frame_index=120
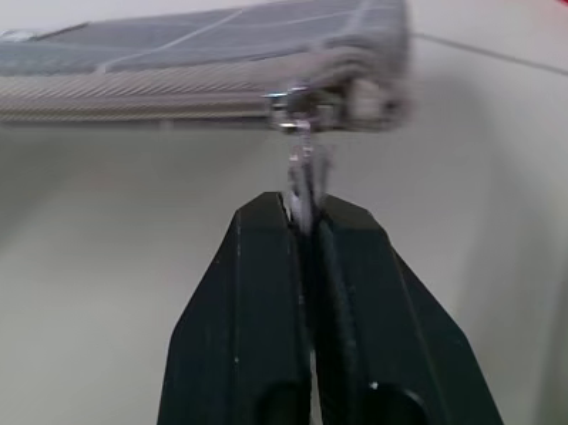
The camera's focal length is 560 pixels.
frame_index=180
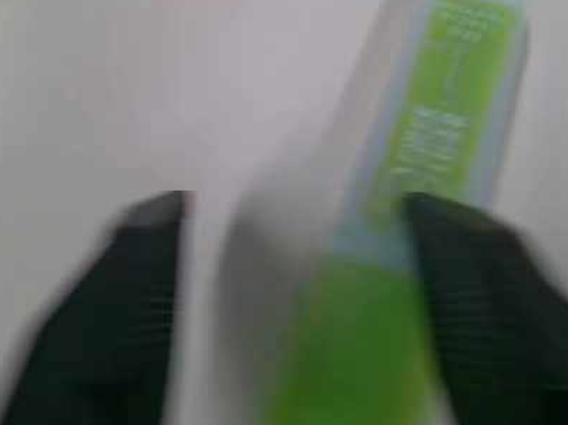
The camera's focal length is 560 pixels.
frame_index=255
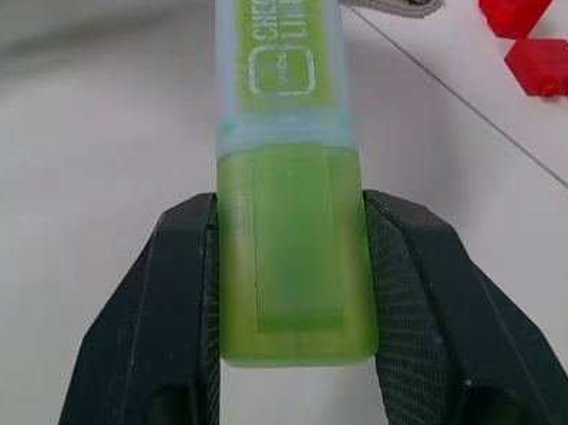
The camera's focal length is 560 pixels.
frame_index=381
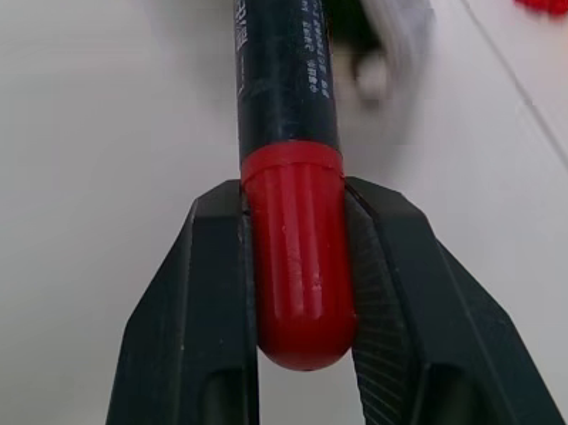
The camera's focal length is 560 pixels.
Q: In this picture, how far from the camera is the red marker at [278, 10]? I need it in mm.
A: 108
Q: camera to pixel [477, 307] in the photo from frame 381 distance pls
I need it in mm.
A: 69
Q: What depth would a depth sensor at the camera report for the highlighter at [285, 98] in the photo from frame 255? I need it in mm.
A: 96
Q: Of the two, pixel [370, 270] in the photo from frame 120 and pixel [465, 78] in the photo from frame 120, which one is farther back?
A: pixel [465, 78] in the photo from frame 120
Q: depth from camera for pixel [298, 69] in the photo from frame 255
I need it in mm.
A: 99
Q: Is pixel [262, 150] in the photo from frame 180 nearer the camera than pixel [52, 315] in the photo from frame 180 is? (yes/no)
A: No.
